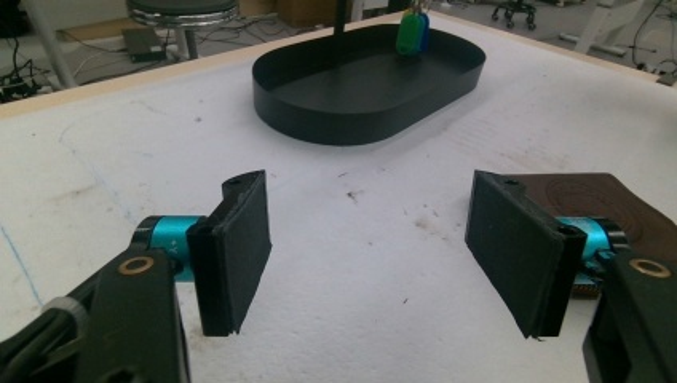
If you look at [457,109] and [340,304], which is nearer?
[340,304]

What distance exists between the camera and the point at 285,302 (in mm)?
177

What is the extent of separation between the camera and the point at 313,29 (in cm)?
248.5

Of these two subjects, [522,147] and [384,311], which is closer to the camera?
[384,311]

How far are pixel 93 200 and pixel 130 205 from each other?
0.024m

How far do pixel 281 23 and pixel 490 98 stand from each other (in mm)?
2538

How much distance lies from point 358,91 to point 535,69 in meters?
0.273

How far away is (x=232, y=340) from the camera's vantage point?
0.161 meters

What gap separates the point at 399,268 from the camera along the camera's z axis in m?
0.200

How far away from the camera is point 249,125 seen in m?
0.301

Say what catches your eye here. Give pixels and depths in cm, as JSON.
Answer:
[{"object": "pouch", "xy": [613, 198], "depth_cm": 22.5}]

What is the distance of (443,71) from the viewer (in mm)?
435

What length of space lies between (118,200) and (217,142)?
0.278 feet

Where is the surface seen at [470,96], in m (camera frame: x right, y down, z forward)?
(0.146, -0.105, 0.383)

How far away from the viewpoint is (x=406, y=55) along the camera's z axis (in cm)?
45.2

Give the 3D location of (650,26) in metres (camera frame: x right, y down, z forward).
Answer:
(2.631, -1.396, 2.912)

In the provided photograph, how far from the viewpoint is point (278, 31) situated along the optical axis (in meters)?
2.420
